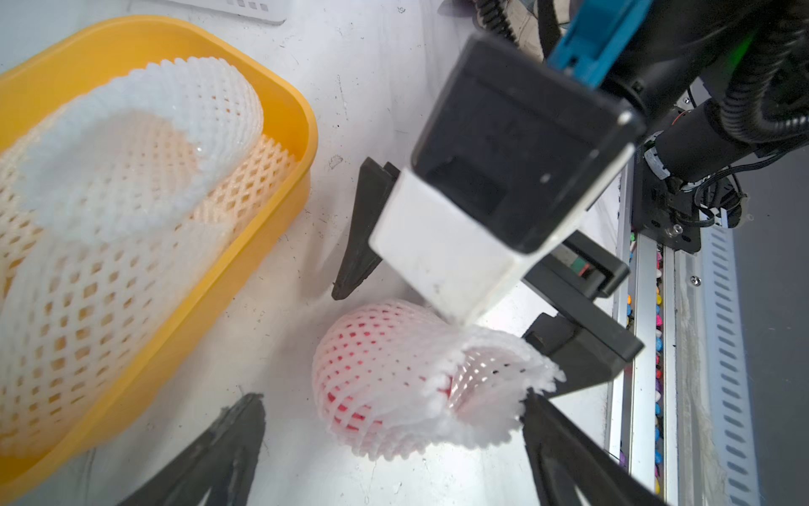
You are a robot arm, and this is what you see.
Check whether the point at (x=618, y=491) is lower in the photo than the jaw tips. Yes.
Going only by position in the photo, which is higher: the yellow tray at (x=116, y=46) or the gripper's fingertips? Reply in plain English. The yellow tray at (x=116, y=46) is higher in the photo.
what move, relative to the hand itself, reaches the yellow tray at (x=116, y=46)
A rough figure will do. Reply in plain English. To get to the yellow tray: 19 cm left, 12 cm up and 16 cm forward.
